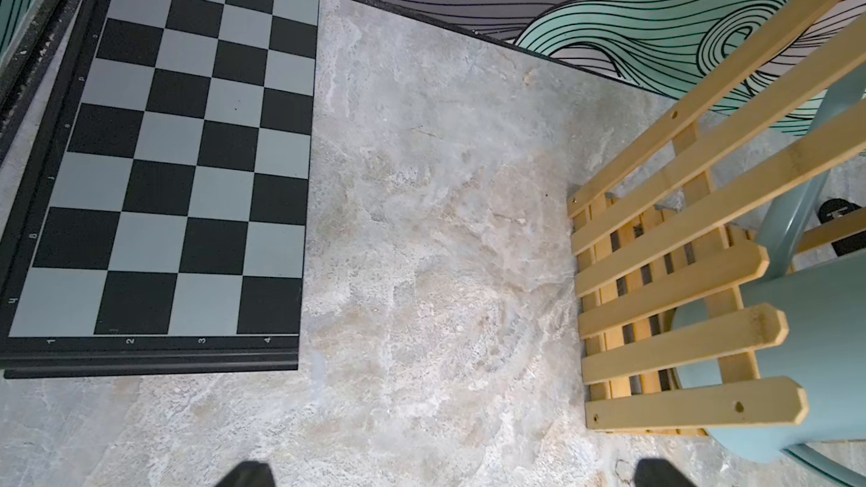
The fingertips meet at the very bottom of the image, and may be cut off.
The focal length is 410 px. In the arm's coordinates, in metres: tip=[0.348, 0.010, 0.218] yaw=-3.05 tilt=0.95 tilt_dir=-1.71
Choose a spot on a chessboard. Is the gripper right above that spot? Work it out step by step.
Chessboard: at (159, 147)
Spot straight below the gripper: (358, 465)
Gap right in the image ~ -0.152 m
Gap up in the image ~ 0.179 m
Image right, in the arm's axes = (cos(yaw), sin(yaw)) = (cos(-3.05), sin(-3.05)) = (-0.996, -0.091)
Image up, in the arm's axes = (-sin(yaw), cos(yaw)) = (0.091, -0.996)
Move = gap right * image right + gap up * image up = -0.152 * (-0.996, -0.091) + 0.179 * (0.091, -0.996) = (0.168, -0.164) m
Target = tip + move = (0.348, 0.010) + (0.168, -0.164) = (0.516, -0.154) m
Distance to move = sqrt(0.168**2 + (-0.164)**2) = 0.235 m
Lined up (within 0.02 m)? 0.235 >= 0.02, so no
